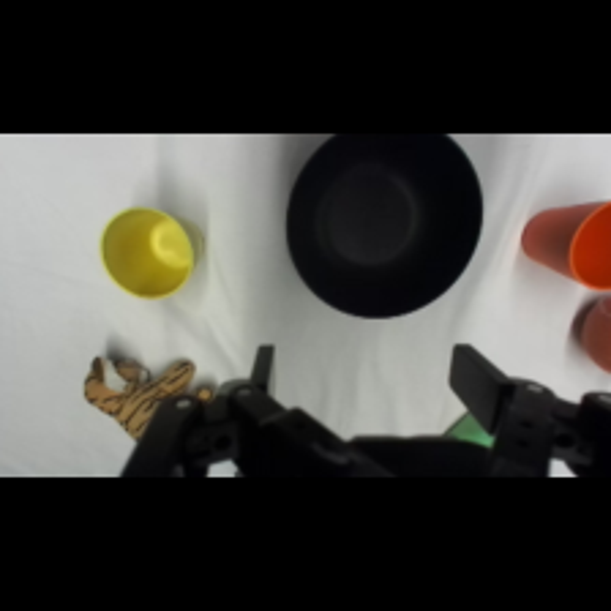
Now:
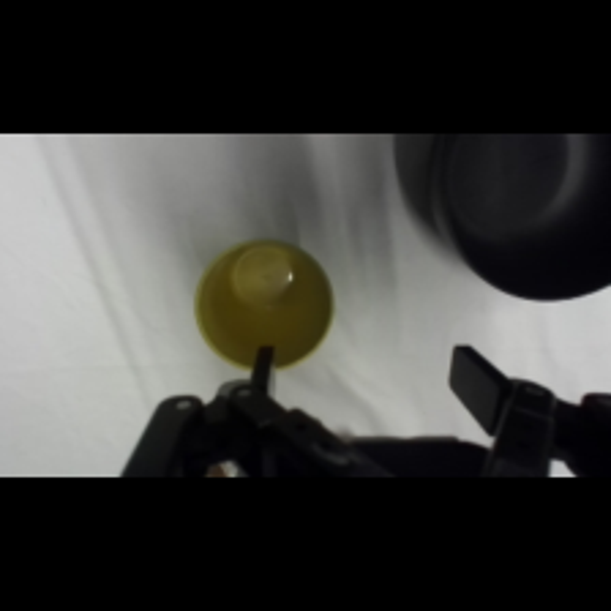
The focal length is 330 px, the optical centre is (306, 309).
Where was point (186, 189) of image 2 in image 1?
[140, 164]
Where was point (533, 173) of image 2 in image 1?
[385, 229]
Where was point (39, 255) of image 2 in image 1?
[25, 175]
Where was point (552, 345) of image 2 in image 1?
[381, 359]
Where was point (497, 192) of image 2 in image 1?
[358, 234]
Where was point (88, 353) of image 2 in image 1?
[38, 255]
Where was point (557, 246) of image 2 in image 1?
[386, 284]
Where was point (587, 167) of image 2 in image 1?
[422, 237]
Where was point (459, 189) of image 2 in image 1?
[331, 224]
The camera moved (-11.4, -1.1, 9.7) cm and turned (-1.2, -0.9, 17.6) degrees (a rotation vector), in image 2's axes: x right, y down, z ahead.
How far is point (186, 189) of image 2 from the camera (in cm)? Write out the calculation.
In image 1: (140, 164)
Lens distortion: small
Corrected for the turn = (140, 164) rotated by (1.2, 0.9, -17.6) degrees = (108, 213)
Shift in x = 108 - 186 = -78 px
Pixels from centre = 108 - 306 = -198 px
Depth = (focal length × move right - pixels from centre × move ahead) / shift = (330 × (-11.4) - (-198) × 9.7) / (-78) = (-3762 - (-1920.6)) / (-78) = -1841.4 / (-78) = 23.6 cm
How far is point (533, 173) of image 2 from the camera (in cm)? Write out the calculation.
In image 1: (385, 229)
Lens distortion: small
Corrected for the turn = (385, 229) rotated by (1.2, 0.9, -17.6) degrees = (362, 200)
Shift in x = 362 - 533 = -171 px
Pixels from centre = 362 - 306 = 56 px
Depth = (focal length × move right - pixels from centre × move ahead) / shift = (330 × (-11.4) - 56 × 9.7) / (-171) = (-3762 - 543.2) / (-171) = -4305.2 / (-171) = 25.2 cm
